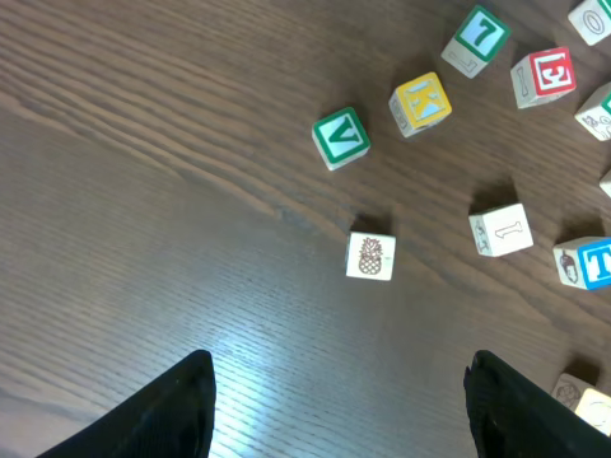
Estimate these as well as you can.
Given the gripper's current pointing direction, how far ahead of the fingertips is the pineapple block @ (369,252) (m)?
0.170m or so.
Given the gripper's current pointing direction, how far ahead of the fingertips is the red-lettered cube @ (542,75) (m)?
0.228m or so.
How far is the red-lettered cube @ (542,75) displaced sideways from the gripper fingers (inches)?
It's 5.5in right.
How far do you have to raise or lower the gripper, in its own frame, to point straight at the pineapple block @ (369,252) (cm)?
You'd move 6.3cm down.
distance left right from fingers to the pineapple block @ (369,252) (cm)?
That's 2.2cm right.
